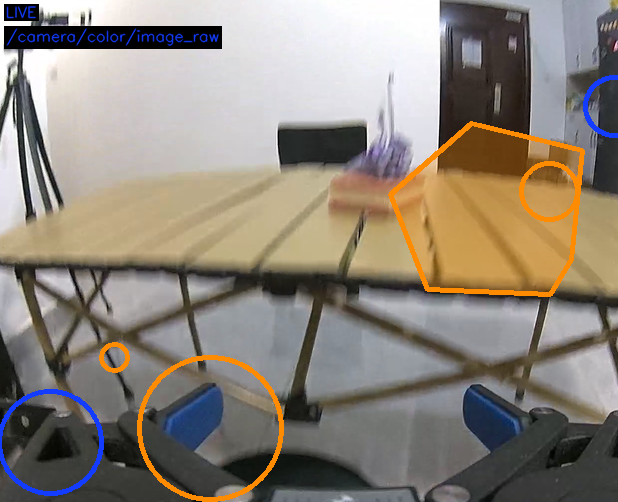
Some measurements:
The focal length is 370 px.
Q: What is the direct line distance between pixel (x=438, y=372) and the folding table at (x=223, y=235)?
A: 29.5 inches.
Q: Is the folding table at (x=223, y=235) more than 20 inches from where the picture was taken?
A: No.
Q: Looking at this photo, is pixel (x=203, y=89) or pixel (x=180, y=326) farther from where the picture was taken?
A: Pixel (x=203, y=89).
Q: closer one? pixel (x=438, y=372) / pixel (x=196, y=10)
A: Pixel (x=438, y=372).
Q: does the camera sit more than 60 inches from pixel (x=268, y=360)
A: No.
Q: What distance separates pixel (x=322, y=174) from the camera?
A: 26.6 inches.
